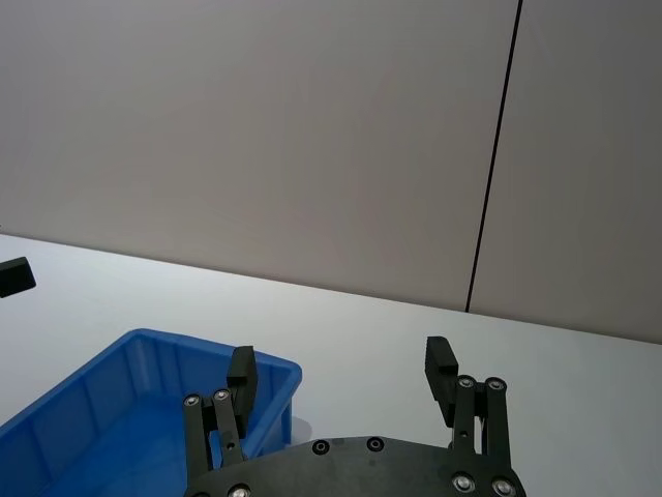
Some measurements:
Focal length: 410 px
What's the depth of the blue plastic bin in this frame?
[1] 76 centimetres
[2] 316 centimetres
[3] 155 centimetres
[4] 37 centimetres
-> 4
